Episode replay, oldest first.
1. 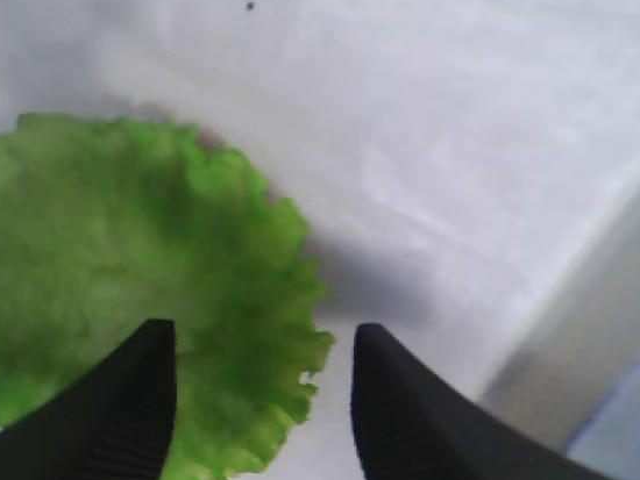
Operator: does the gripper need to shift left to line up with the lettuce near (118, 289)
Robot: yes
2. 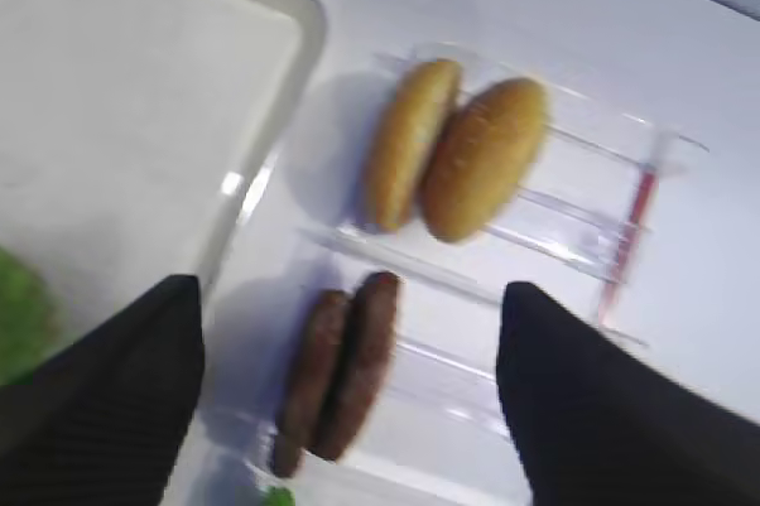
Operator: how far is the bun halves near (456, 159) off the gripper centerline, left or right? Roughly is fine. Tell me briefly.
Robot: 49 mm right, roughly.
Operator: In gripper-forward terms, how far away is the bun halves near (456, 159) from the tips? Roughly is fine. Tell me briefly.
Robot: 179 mm ahead.
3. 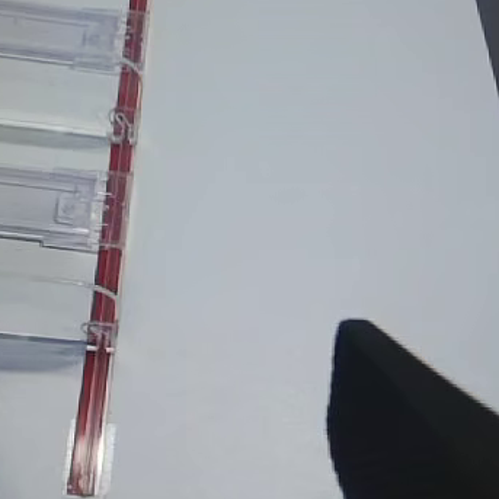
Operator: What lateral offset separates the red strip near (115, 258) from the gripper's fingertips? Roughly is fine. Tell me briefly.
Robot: From here, 22 mm left.
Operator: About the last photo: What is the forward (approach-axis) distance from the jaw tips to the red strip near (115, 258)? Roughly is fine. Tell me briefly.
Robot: 178 mm along the approach axis.
